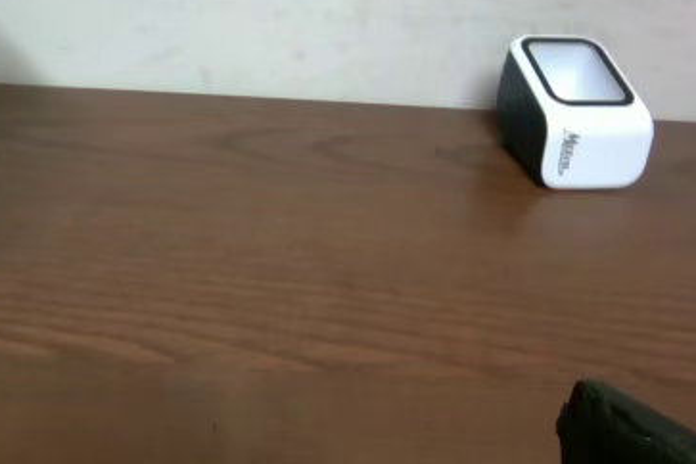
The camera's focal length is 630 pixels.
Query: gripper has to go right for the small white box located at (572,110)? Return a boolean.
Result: True
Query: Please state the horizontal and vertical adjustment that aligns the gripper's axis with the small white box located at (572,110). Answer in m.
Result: Right: 0.236 metres; down: 0.074 metres.
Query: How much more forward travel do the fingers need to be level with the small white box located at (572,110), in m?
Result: 0.375 metres.
